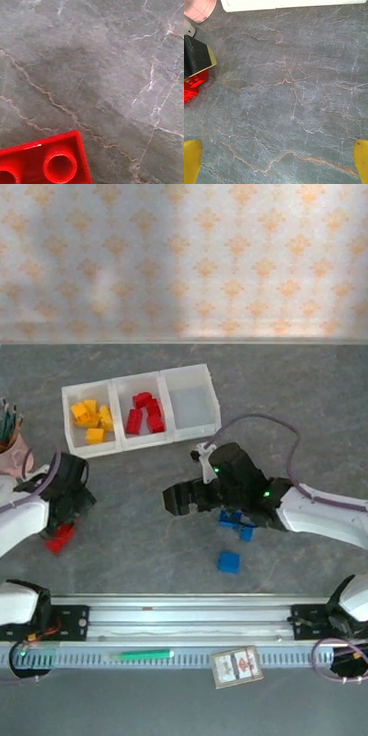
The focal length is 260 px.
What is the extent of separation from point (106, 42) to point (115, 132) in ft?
0.109

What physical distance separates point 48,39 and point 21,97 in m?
0.022

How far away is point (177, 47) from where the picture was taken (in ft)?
0.327

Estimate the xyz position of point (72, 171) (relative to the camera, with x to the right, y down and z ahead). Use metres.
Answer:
(-0.005, 0.022, 0.071)

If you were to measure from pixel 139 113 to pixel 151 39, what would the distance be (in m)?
0.028

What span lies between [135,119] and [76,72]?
28 mm

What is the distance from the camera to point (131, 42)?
97 millimetres

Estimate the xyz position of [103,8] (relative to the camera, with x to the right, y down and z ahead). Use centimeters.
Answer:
(0.4, -3.0, 9.5)

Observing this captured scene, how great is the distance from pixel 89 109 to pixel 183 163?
4.3cm

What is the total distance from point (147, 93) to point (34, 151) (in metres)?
0.047

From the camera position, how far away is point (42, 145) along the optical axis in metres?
0.074

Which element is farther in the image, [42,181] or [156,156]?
[156,156]

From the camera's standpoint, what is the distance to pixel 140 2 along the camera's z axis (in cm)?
9.7

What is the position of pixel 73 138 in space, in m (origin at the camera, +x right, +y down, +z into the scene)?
(-0.005, 0.013, 0.075)

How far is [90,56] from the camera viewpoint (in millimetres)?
96

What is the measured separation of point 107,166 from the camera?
0.098m

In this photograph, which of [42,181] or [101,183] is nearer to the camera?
[42,181]

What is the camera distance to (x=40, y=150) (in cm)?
7.5

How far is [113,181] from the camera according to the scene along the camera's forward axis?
9.9cm

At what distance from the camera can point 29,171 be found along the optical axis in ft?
0.248

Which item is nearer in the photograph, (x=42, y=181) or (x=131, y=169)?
(x=42, y=181)
